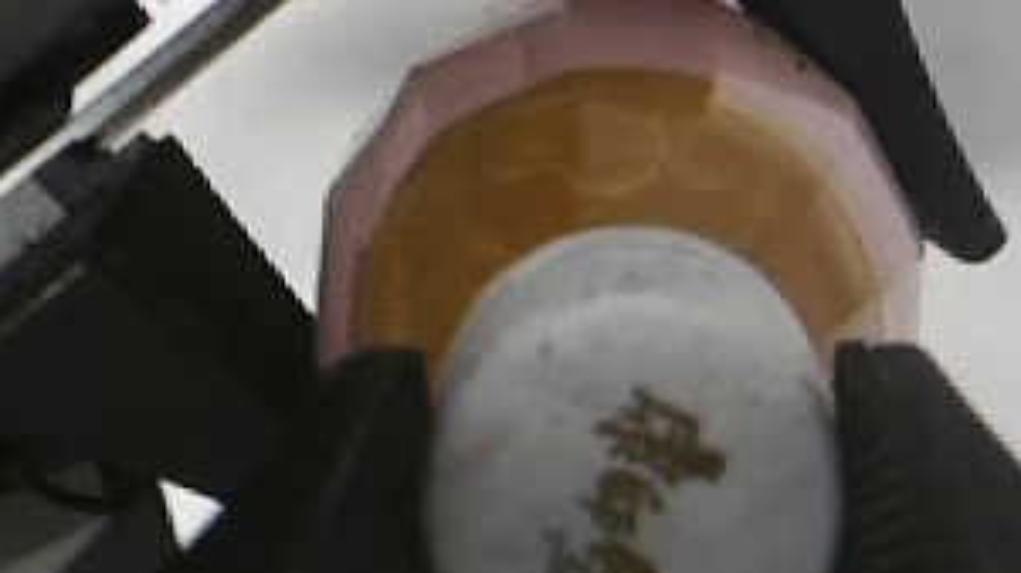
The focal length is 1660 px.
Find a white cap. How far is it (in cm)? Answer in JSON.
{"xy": [632, 493], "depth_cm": 10.9}
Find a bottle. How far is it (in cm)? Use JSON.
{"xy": [649, 317], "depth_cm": 10.9}
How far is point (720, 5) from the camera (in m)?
0.175
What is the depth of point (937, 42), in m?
0.334
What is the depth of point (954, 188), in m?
0.187
